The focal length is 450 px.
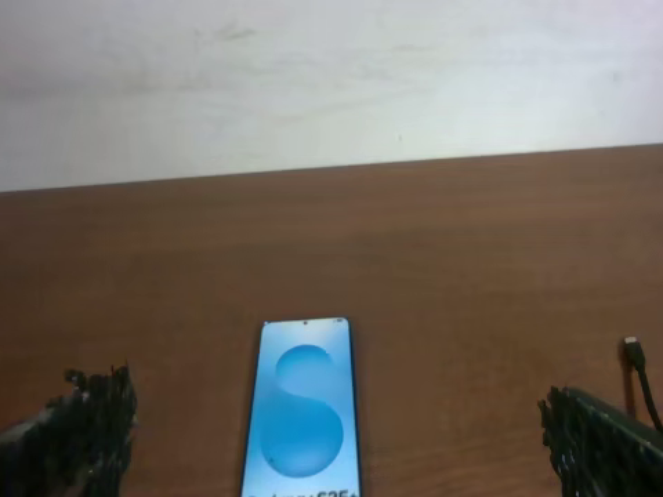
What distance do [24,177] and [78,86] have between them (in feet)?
0.510

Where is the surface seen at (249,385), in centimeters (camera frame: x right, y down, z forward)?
(-6.2, 10.4, 34.2)

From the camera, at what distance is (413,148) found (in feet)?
1.932

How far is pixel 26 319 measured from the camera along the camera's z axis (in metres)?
0.412

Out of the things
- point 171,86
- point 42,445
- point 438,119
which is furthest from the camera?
point 438,119

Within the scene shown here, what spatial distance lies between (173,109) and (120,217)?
0.467ft

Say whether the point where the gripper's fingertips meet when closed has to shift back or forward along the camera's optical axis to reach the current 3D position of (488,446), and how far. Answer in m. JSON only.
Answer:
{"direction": "forward", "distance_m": 0.197}

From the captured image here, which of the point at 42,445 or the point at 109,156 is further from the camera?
the point at 109,156

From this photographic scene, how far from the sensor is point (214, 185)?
57.1 cm

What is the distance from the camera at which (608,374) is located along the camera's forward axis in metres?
0.326

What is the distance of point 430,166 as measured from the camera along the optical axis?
1.898ft

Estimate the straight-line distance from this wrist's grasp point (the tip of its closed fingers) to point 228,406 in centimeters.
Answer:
26.0

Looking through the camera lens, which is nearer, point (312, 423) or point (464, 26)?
point (312, 423)

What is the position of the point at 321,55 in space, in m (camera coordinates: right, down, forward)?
(-0.011, -0.220, 0.512)

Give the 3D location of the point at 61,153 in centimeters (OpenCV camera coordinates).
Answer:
(-33.7, -11.8, 57.0)

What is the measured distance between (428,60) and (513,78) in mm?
109

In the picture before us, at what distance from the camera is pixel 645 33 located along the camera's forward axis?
510 mm

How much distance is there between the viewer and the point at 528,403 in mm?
314

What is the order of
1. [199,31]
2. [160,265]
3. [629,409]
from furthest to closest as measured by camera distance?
[199,31] → [160,265] → [629,409]

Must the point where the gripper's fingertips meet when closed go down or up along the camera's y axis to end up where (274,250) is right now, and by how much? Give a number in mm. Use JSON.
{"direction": "up", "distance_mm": 32}

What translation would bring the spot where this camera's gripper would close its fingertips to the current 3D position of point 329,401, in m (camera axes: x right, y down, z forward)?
(-0.004, 0.074, 0.222)

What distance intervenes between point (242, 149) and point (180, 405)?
34.5cm

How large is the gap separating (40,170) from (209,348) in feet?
1.273

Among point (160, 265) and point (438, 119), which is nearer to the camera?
point (160, 265)

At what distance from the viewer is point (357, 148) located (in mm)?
585

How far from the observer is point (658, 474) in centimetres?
6.5

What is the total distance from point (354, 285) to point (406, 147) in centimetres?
25.0
